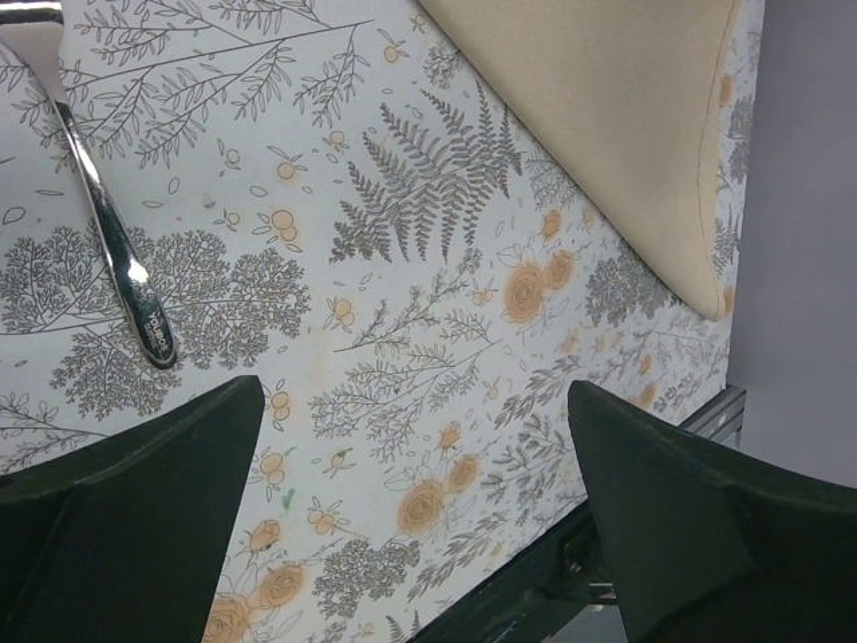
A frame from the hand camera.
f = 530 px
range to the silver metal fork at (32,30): 0.188 metres
